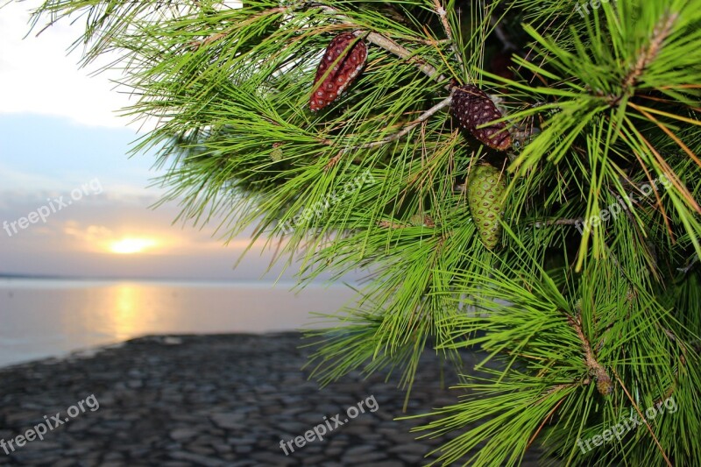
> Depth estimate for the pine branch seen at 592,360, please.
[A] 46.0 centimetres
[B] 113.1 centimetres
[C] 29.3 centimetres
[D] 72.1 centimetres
[D] 72.1 centimetres
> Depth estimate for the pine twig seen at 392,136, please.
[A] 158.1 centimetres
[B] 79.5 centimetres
[B] 79.5 centimetres
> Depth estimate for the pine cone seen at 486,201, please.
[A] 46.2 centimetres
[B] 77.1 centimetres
[B] 77.1 centimetres
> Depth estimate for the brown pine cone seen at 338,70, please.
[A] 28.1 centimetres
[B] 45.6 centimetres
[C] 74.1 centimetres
[C] 74.1 centimetres
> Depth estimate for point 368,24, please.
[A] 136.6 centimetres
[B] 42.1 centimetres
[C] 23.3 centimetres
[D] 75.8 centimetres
[D] 75.8 centimetres
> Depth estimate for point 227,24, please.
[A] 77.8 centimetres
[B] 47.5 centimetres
[A] 77.8 centimetres
